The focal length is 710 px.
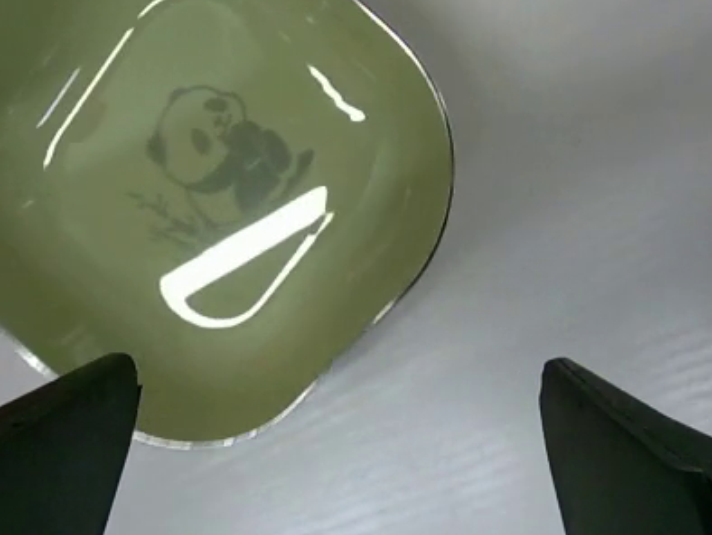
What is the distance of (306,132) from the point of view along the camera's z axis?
22.1cm

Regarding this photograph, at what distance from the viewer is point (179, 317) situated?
23.9 centimetres

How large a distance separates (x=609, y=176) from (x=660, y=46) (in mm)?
39

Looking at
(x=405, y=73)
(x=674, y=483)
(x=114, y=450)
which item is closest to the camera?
(x=674, y=483)

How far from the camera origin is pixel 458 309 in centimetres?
22.5

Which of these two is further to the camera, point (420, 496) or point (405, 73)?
point (420, 496)

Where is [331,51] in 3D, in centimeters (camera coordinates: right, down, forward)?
(-0.7, -6.4, 21.0)

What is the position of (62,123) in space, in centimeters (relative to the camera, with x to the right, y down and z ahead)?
(-9.6, -4.7, 23.2)

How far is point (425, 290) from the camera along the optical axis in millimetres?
226

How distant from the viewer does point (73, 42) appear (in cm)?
21.9

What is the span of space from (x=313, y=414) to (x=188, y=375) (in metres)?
0.044

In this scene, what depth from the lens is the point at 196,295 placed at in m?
0.237

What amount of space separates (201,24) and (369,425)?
13.9cm

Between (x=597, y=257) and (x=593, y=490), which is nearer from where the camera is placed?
(x=593, y=490)

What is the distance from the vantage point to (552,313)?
0.221 metres

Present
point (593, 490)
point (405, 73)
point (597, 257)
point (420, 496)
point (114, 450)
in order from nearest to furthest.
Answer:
point (593, 490), point (114, 450), point (405, 73), point (597, 257), point (420, 496)

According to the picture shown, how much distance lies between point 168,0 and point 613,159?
143mm

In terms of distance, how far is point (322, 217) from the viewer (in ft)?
0.738

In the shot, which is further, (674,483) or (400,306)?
(400,306)

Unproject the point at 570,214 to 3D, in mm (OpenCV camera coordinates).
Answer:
(65, -16, 215)

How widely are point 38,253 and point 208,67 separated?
0.083 m

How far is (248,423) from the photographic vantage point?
21.6cm

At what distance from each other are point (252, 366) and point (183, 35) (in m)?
0.107
